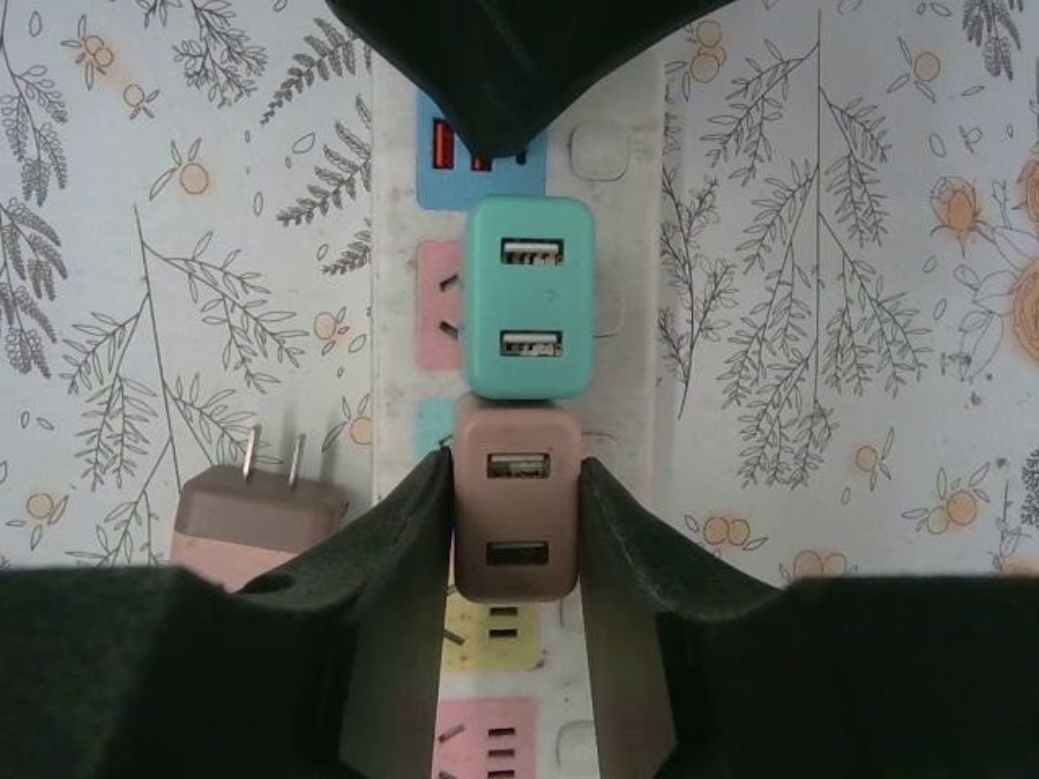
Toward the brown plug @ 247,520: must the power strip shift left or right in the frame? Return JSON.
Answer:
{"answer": "left"}
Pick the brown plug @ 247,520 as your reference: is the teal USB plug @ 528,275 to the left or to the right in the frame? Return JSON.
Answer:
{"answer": "right"}
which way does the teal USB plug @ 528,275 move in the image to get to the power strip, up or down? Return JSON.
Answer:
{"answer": "up"}
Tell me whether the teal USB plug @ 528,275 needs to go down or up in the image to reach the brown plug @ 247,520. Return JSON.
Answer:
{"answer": "down"}
